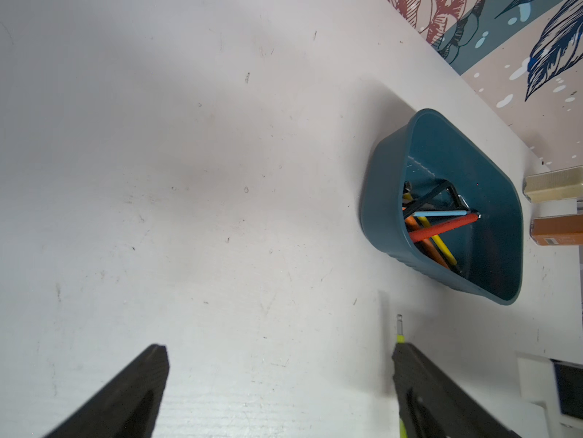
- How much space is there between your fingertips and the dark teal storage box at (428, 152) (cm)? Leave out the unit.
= 32.2
